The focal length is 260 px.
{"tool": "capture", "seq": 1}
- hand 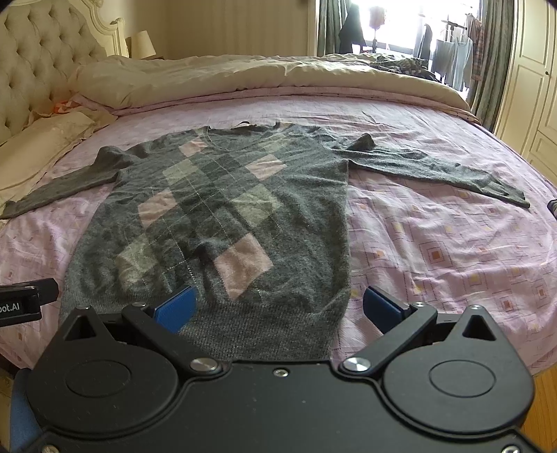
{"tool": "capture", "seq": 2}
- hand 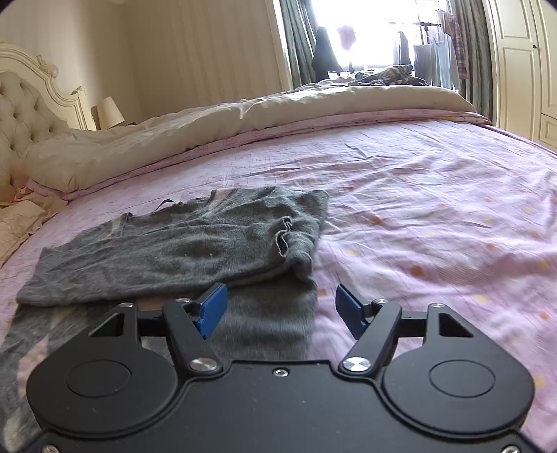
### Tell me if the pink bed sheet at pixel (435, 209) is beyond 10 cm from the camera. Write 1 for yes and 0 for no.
1

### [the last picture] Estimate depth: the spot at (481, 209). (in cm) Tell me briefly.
23.1 cm or so.

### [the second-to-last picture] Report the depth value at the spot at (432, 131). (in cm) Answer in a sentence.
It's 58.6 cm away.

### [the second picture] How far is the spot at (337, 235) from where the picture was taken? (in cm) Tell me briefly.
25.2 cm or so.

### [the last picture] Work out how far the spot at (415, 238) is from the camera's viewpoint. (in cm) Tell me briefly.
21.9 cm.

